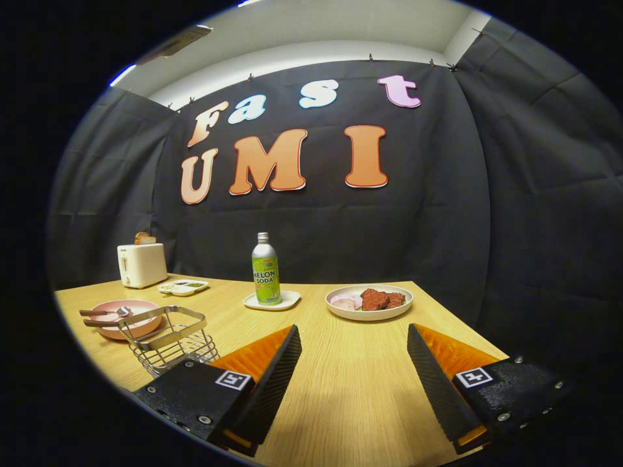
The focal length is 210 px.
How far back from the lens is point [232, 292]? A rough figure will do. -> ~64cm
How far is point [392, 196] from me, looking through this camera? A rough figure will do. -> ~73cm
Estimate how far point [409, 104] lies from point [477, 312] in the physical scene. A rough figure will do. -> ~104cm
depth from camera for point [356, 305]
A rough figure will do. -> ~44cm
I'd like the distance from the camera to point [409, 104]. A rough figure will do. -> ~68cm
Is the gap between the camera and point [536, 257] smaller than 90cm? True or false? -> true
